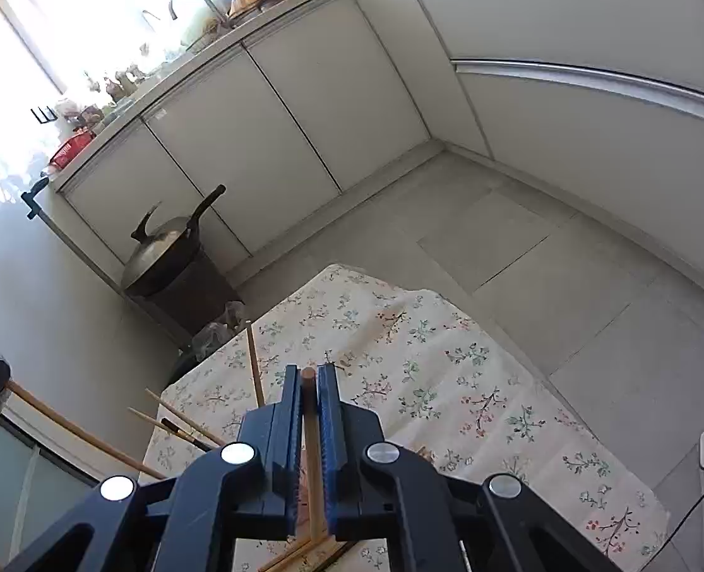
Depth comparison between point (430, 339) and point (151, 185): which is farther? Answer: point (151, 185)
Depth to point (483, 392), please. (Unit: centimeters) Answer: Its depth is about 40.1 centimeters.
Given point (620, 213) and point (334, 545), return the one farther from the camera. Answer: Farther: point (620, 213)
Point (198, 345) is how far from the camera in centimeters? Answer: The depth is 97.1 centimeters.
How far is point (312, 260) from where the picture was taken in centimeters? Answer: 133.8 centimeters, roughly.
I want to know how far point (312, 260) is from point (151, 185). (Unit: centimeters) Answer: roughly 61.6 centimeters
